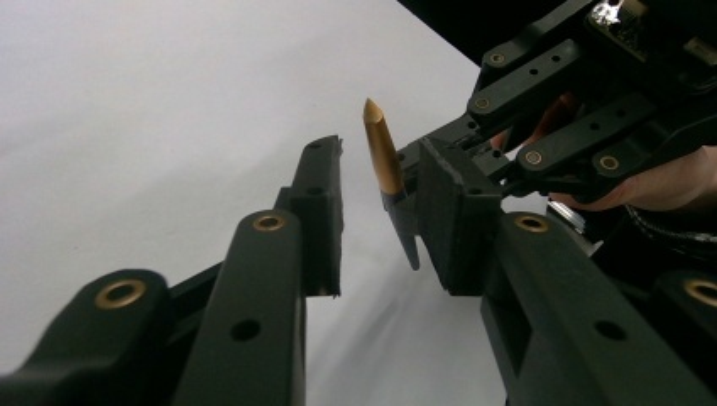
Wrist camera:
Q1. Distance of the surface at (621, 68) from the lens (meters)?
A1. 0.129

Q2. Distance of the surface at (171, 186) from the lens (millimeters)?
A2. 197

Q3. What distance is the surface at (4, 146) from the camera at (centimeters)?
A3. 17.1

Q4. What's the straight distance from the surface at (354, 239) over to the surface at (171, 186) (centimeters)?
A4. 10.9

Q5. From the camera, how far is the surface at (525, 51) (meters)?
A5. 0.140

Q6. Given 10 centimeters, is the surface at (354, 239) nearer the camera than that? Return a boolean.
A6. False

